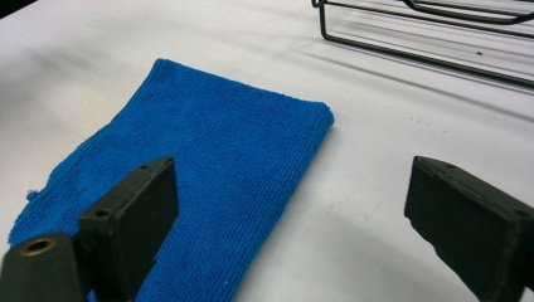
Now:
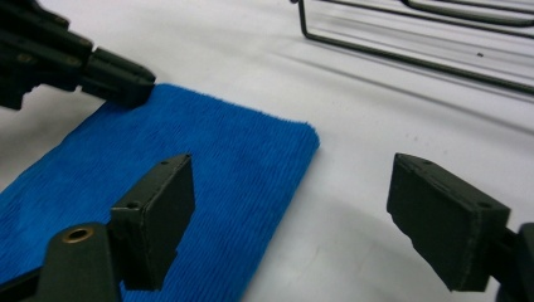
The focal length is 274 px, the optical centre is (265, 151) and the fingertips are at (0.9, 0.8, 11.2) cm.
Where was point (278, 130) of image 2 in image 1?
[298, 108]
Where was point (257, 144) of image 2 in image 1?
[281, 120]
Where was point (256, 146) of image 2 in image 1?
[280, 122]
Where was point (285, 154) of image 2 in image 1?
[305, 128]
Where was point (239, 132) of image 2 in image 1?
[266, 111]
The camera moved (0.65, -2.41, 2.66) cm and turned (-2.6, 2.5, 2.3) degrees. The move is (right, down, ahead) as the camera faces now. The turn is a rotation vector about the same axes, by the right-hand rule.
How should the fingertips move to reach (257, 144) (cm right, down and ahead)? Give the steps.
In image 1: (281, 120)
Lens distortion: small
Corrected for the turn = (281, 120) rotated by (2.6, -2.5, -2.3) degrees = (268, 107)
Shift in y = 107 - 144 = -37 px
Pixels from centre = 107 - 151 = -44 px
Depth = (focal length * move down - pixels from centre * move ahead) / shift = (274 * (-2.41) - (-44) * 2.66) / (-37) = (-660.34 - (-117.04)) / (-37) = -543.3 / (-37) = 14.7 cm
Right of the camera = (x - centre x) * depth / focal length = (257 - 265) * 14.7 / 274 = -0.4 cm
Down from the camera = (y - centre y) * depth / focal length = (144 - 151) * 14.7 / 274 = -0.4 cm
From the fingertips = (right, down, depth) - fingertips = (-0.4, -0.4, 14.7) - (0.9, 0.8, 11.2) = (-1.3, -1.2, 3.5) cm
Between the fingers? no
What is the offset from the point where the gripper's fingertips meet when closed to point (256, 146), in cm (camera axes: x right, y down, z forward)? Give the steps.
In image 1: (280, 122)
Lens distortion: small
Corrected for the turn = (280, 122) rotated by (2.6, -2.5, -2.3) degrees = (267, 109)
Shift in y = 109 - 146 = -37 px
Pixels from centre = 109 - 151 = -42 px
Depth = (focal length * move down - pixels from centre * move ahead) / shift = (274 * (-2.41) - (-42) * 2.66) / (-37) = (-660.34 - (-111.72)) / (-37) = -548.62 / (-37) = 14.8 cm
Right of the camera = (x - centre x) * depth / focal length = (256 - 265) * 14.8 / 274 = -0.5 cm
Down from the camera = (y - centre y) * depth / focal length = (146 - 151) * 14.8 / 274 = -0.3 cm
From the fingertips = (right, down, depth) - fingertips = (-0.5, -0.3, 14.8) - (0.9, 0.8, 11.2) = (-1.4, -1.1, 3.6) cm
Between the fingers? no
